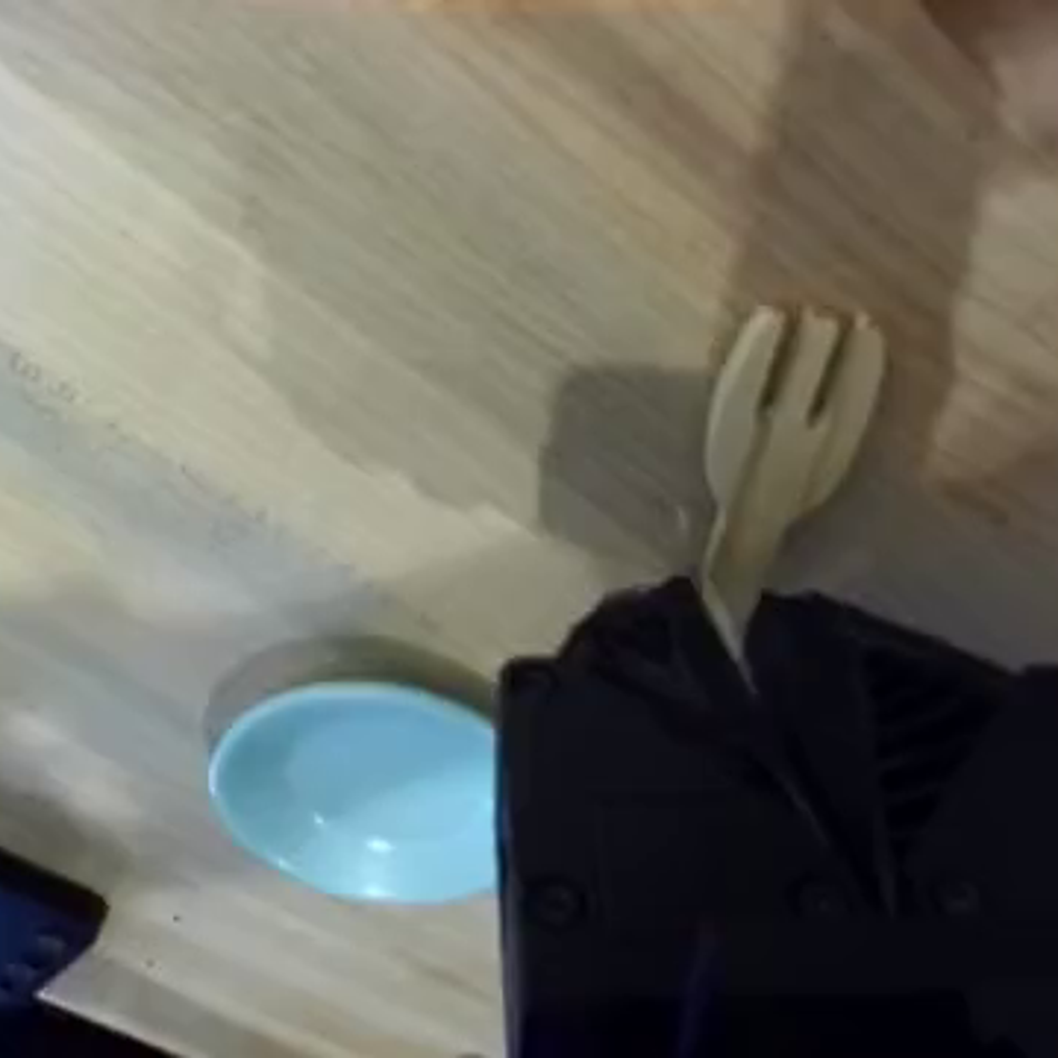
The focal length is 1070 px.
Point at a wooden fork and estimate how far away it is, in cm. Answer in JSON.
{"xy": [786, 412], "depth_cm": 19.5}
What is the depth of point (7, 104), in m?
0.162
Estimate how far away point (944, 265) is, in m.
0.166
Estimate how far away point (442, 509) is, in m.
0.206
